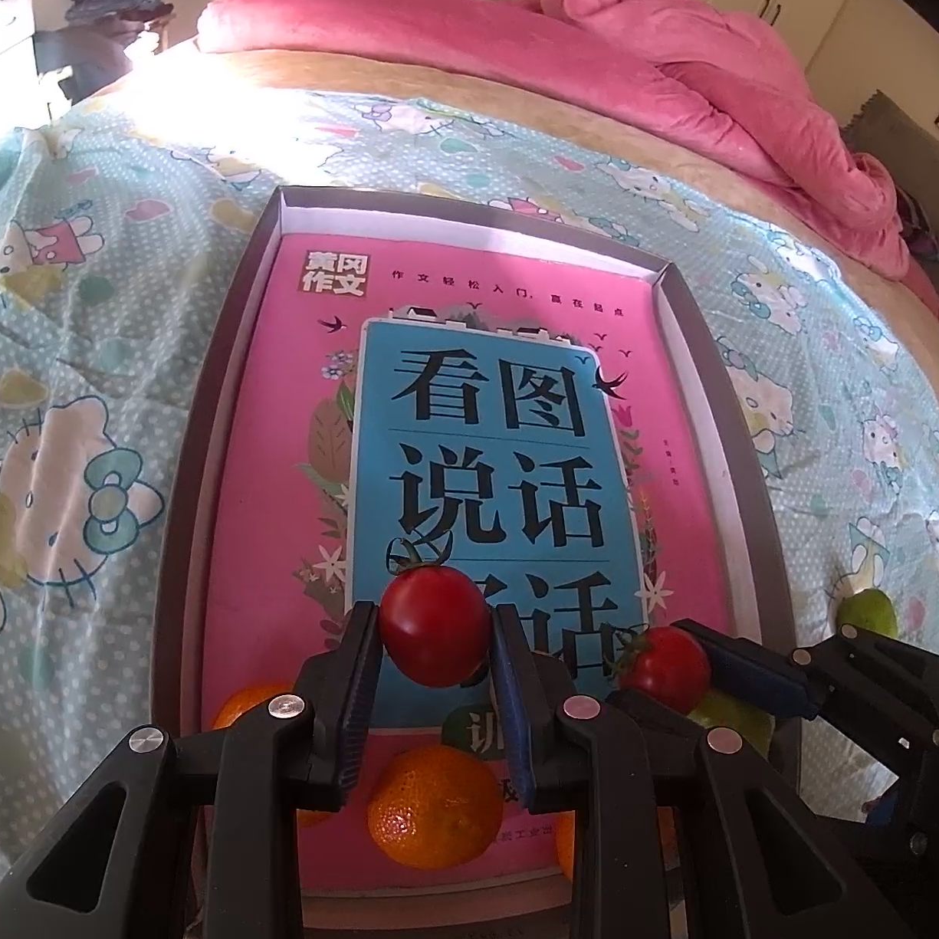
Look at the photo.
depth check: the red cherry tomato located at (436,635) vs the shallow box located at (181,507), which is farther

the shallow box

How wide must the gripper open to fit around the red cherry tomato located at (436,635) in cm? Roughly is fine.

3 centimeters

